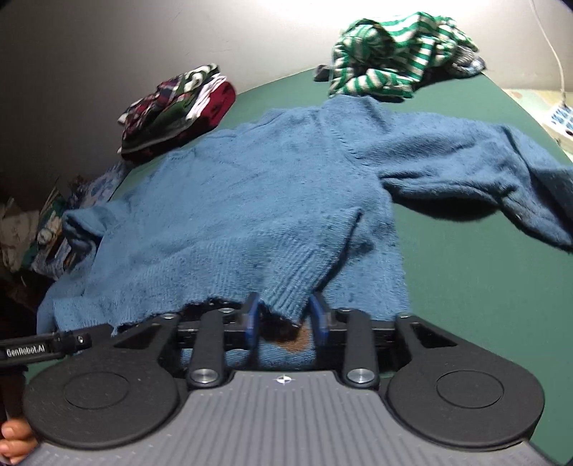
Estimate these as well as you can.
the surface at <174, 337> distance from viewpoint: 7.9 cm.
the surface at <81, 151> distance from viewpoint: 82.0 cm.
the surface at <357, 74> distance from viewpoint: 33.6 cm.
